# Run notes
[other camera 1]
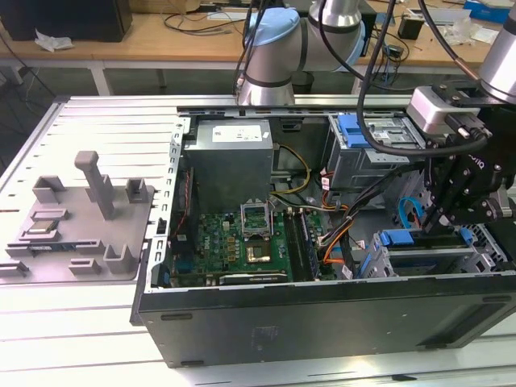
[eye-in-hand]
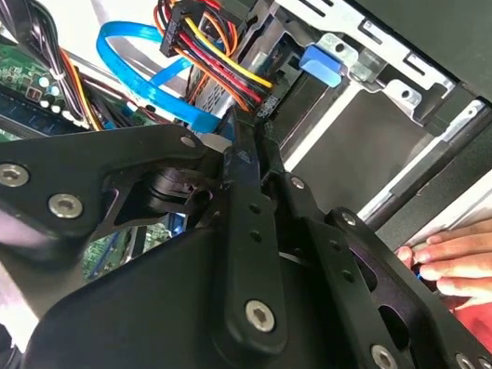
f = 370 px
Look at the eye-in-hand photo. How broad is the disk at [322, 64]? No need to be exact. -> Approximately 10 millimetres.
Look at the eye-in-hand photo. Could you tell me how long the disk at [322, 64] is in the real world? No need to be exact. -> Approximately 17 millimetres.
